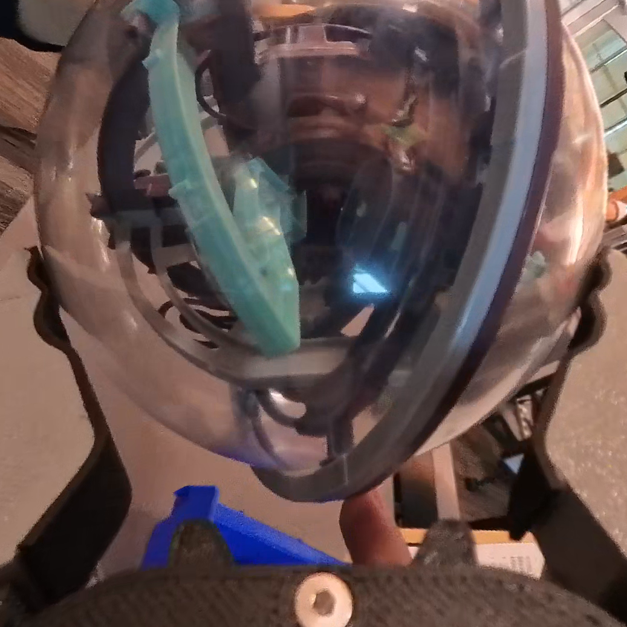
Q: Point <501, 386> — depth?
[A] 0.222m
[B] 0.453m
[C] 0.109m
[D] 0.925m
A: [C]
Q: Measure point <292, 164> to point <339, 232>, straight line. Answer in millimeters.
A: 17mm
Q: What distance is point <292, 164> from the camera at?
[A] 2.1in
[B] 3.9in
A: [B]
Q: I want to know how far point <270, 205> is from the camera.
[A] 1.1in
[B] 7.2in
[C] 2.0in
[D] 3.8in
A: [D]
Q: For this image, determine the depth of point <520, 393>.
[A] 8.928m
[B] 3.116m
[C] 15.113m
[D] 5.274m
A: [B]
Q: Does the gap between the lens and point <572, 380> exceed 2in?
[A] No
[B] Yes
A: [B]
